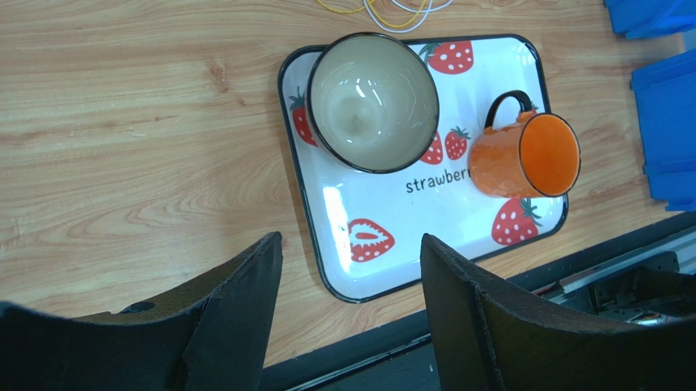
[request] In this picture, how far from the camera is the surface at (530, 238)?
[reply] Around 448 millimetres
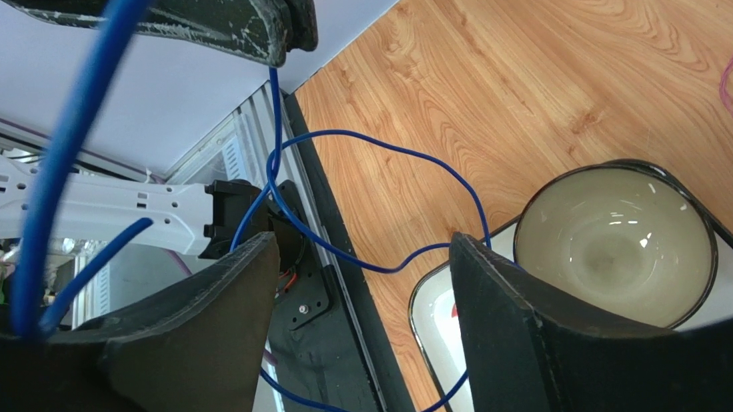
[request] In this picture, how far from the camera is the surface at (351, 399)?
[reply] Around 464 millimetres
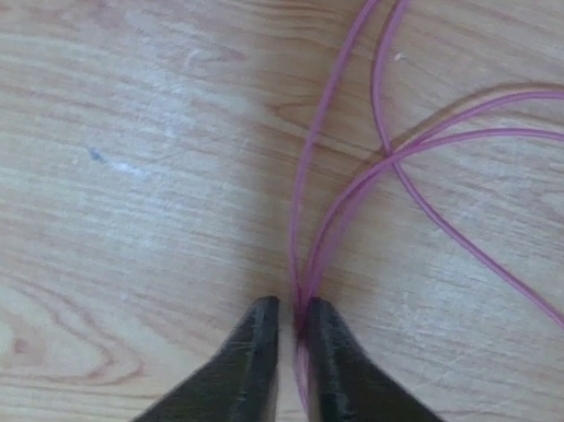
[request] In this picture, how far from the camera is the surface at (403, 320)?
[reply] Around 151 millimetres
